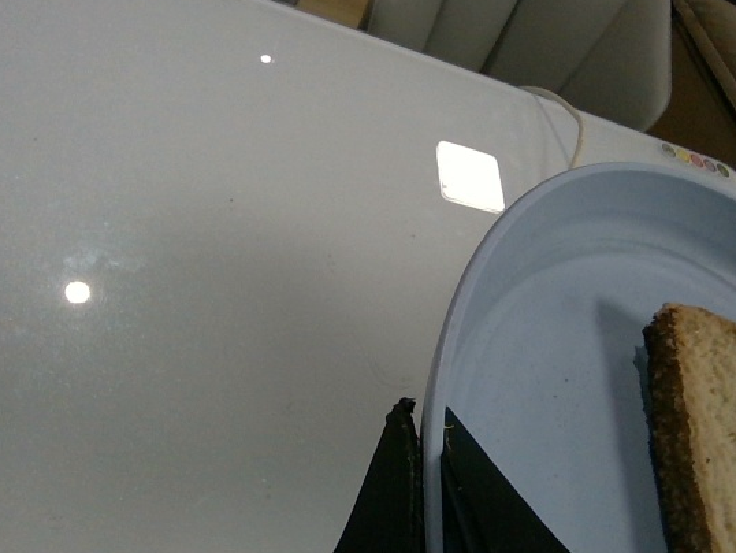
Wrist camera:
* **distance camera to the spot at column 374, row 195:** 49.3 cm.
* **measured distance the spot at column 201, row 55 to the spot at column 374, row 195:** 20.4 cm.
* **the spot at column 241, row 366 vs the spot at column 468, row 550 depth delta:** 28.8 cm.
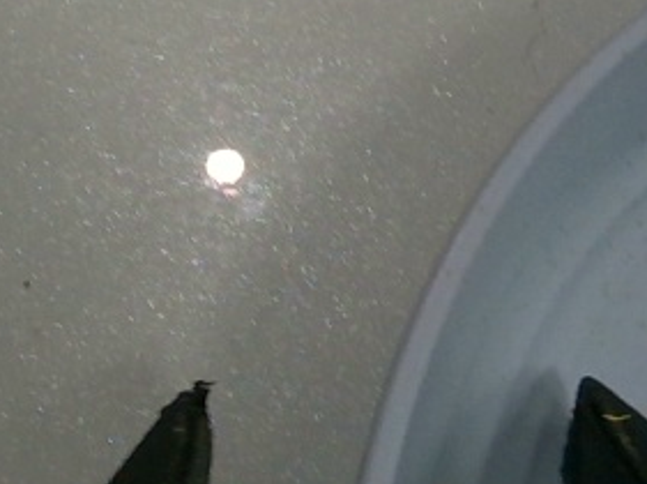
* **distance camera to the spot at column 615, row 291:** 11.4 cm.
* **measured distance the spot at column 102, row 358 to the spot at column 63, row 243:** 1.7 cm.
